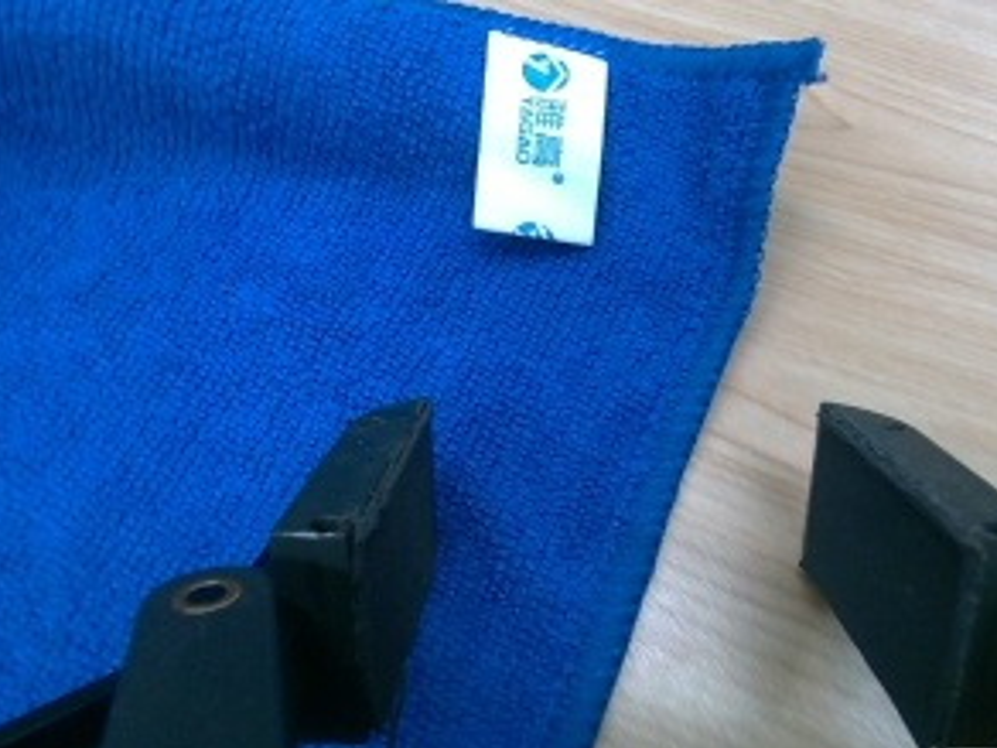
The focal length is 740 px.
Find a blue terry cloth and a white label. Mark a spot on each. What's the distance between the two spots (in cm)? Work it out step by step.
Blue terry cloth: pixel (169, 264), depth ≈ 12.1 cm
White label: pixel (541, 121), depth ≈ 12.2 cm
Gap in the image plane ≈ 6.6 cm
Depth gap = 12.2 - 12.1 = 0.1 cm
Total distance = √(gap in the image plane² + depth gap²) = √(6.6² + 0.1²) = 6.6 cm
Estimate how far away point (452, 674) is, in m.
0.09
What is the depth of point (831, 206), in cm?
13.5
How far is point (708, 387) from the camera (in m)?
0.12
